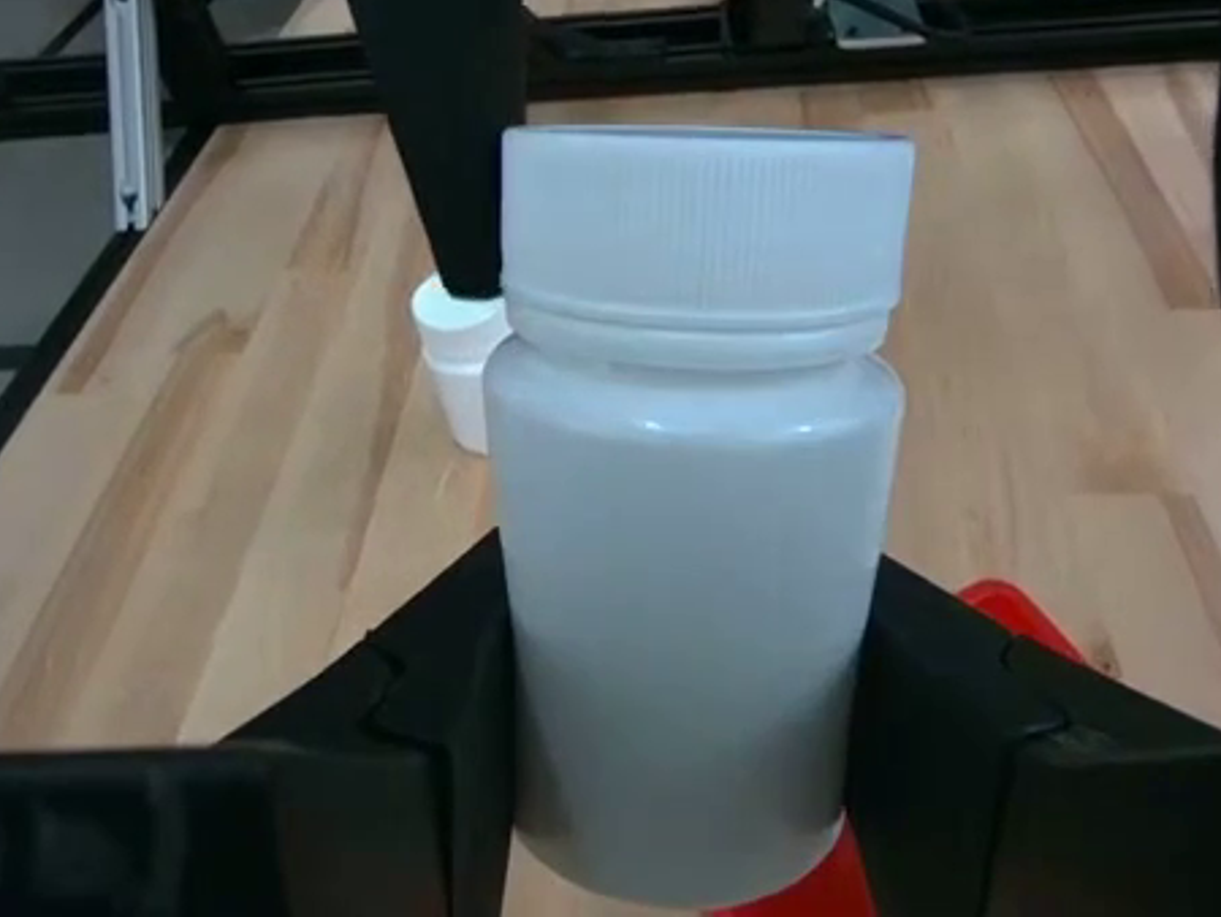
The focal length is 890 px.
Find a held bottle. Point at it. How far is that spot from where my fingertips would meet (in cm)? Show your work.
Where the fingertips would meet: at (686, 574), depth ≈ 10.9 cm
Held bottle: at (693, 486), depth ≈ 6.6 cm
Forward = object depth - fingertip depth = 6.6 - 10.9 = -4.3 cm
Right of the fingertips ≈ -0.4 cm
Down from the fingertips ≈ -1.4 cm
Distance = sqrt(forward^2 + right^2 + down^2) = sqrt((-4.3)^2 + (-0.4)^2 + (-1.4)^2) = 4.5 cm
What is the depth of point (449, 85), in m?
0.072
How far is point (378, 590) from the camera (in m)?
0.328
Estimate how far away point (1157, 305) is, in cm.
37.5
